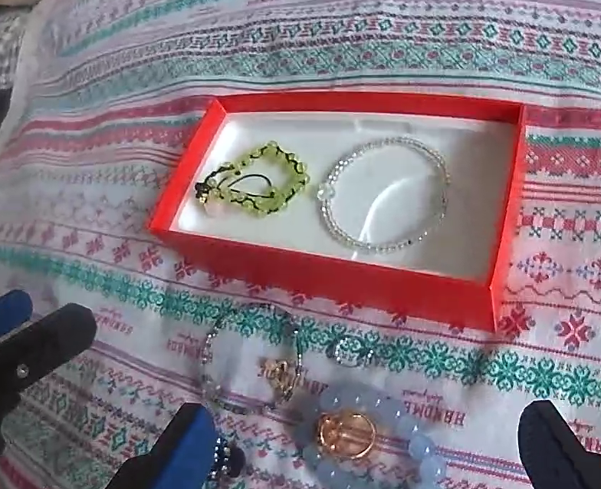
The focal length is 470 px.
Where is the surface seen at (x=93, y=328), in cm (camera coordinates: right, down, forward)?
(-8.2, 3.1, 17.2)

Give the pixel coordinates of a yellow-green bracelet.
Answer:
[263,186]

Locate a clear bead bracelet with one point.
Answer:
[385,201]

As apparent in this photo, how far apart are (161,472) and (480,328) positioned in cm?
16.5

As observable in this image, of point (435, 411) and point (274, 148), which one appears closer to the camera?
point (435, 411)

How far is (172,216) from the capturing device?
0.840 ft

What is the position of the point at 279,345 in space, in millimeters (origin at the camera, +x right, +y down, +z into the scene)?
(-12, 52, 243)

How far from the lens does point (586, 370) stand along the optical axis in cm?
17.5

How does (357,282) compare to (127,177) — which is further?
(127,177)

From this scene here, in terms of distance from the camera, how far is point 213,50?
1.198ft

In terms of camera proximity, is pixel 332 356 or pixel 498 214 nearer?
pixel 498 214

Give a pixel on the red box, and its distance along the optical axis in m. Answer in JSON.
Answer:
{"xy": [336, 274], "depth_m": 0.203}

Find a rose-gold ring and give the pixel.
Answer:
[347, 429]

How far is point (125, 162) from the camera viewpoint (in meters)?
0.345

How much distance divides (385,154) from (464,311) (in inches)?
3.36

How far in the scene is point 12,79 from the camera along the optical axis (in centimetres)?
72.7

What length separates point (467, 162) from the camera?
20.2 centimetres

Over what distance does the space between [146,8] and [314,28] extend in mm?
261

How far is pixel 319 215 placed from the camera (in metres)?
0.228

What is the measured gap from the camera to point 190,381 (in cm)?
25.7

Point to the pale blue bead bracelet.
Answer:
(374,454)

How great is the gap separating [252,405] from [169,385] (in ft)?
0.193
